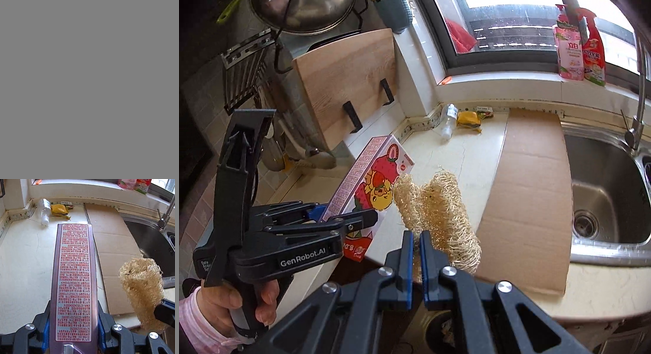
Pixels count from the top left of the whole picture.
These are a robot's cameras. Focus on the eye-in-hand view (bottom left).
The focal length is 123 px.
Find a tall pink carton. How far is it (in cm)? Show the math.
Pixel: (74, 278)
Edges: (50, 295), (97, 296)
Span in the image = √((97 - 50)² + (296 - 295)²) = 47 px
Physical span ≈ 3.5 cm
Depth = focal length · physical span / span in the image = 123 · 3.5 / 47 = 9.2 cm
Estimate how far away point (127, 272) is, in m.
0.13
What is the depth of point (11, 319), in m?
0.24
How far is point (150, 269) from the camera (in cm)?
12.0
